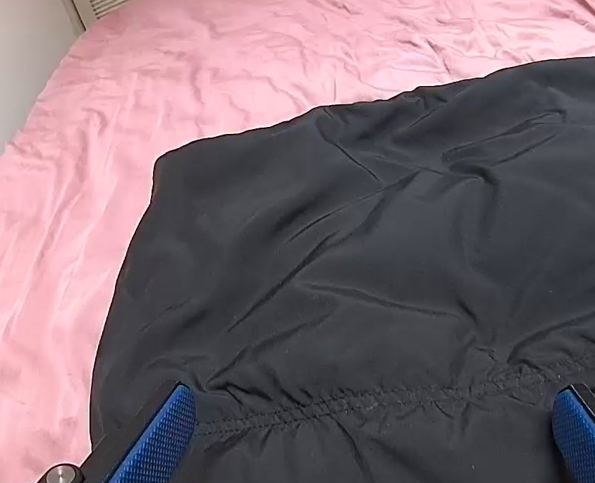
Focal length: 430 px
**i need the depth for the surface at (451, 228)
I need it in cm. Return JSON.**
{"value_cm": 16.1}

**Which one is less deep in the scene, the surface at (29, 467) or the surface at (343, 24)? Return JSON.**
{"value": "surface at (29, 467)"}

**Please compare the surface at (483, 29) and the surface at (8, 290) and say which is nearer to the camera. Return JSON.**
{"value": "surface at (8, 290)"}

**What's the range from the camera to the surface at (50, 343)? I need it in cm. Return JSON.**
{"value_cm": 30.5}

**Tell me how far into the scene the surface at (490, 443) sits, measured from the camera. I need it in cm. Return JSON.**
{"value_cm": 11.0}

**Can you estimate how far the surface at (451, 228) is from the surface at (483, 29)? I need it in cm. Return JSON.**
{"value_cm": 45.3}

